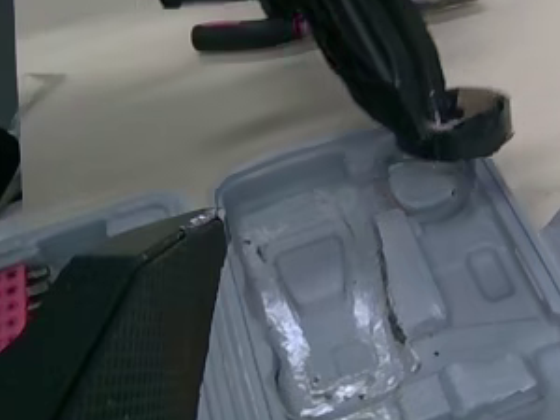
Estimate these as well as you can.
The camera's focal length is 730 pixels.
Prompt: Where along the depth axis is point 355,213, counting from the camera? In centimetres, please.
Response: Point 355,213 sits about 31.4 centimetres away.

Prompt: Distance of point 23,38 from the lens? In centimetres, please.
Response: Somewhere near 43.9 centimetres.

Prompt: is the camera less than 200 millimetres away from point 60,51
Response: No

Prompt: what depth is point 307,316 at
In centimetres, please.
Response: The camera is 29.2 centimetres from point 307,316.

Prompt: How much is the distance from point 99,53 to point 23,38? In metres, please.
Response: Looks like 0.052 metres.

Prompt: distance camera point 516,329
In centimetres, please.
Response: I'd estimate 26.7 centimetres.

